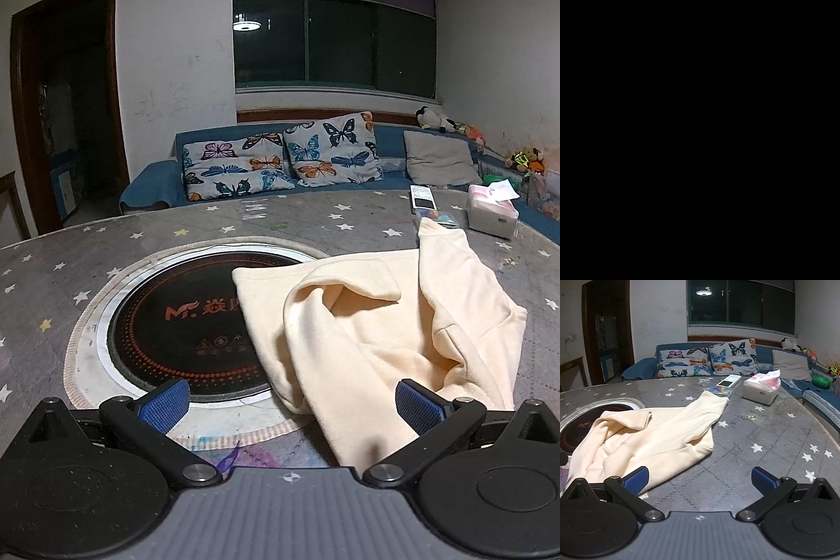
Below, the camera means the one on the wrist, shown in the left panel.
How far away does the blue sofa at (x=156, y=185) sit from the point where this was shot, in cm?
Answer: 136.4 centimetres
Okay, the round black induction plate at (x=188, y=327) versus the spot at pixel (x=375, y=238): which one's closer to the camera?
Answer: The round black induction plate at (x=188, y=327)
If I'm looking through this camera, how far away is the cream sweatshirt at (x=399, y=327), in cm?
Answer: 26.7 centimetres
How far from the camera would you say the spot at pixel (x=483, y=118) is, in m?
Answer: 2.132 metres
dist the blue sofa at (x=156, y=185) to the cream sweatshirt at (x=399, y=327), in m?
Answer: 1.378 metres
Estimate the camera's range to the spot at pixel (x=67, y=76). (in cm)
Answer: 263.5 centimetres
